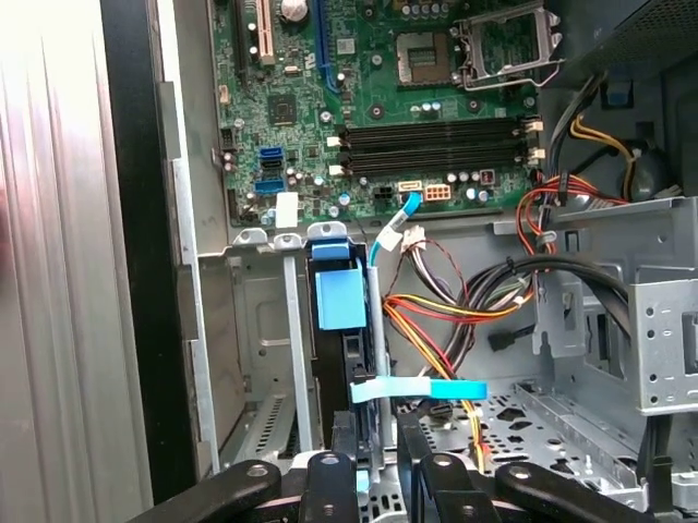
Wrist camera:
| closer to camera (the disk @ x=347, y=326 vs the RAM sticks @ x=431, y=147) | disk |
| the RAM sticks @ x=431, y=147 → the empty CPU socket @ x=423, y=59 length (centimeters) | 6.8 |
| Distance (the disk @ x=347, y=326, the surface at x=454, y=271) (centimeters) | 18.0 |
